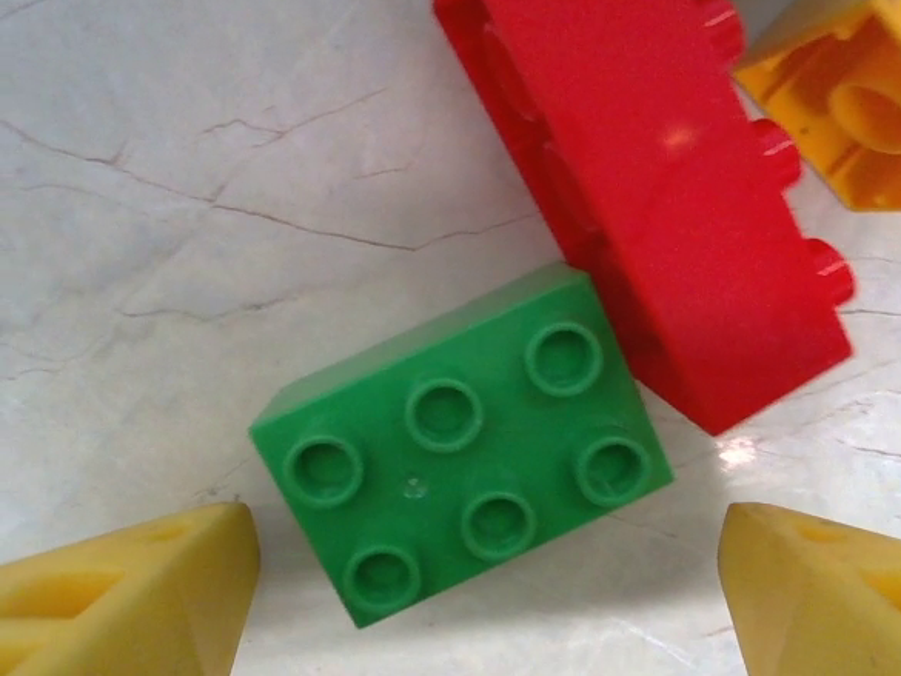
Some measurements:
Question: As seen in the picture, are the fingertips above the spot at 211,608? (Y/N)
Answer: Y.

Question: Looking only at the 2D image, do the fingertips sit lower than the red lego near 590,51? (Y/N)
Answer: Y.

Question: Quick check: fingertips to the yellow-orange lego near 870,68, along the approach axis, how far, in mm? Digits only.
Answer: 10

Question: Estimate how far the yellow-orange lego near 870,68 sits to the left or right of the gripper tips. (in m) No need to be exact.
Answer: 0.05 to the right

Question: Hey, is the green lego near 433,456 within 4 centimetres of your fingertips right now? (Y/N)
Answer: Y.

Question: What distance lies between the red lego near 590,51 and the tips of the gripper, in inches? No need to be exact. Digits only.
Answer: 3

